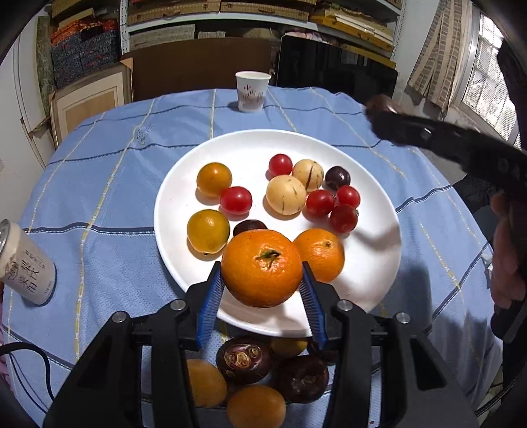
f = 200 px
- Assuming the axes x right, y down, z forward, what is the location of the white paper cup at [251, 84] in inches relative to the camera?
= (-0.7, -10.2, 13.2)
